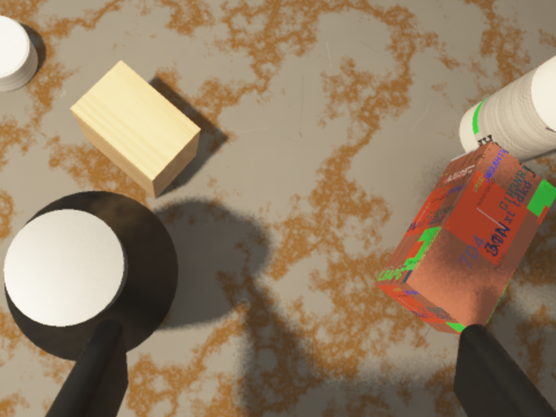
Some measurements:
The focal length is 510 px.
Judging from the image, how far is the bottle at pixel <89, 271> from the surface at <520, 126>? Use centimetres. Answer: 25.6 cm
Need the farther of the bottle at pixel <89, 271> and the box at pixel <467, 240> from the camera. Answer: The box
Along the viewing direction, how far away is the surface at <462, 246>? Use centimetres. Answer: 28.5 cm
Tell me the distance from the camera to the surface at <193, 342>. Use centimetres. Answer: 29.1 cm
distance from camera to the block at pixel <137, 129>? Use centimetres. Answer: 25.1 cm
How far away does the surface at <475, 194> sit from the point where this was shot? Use centimetres. Answer: 29.2 cm
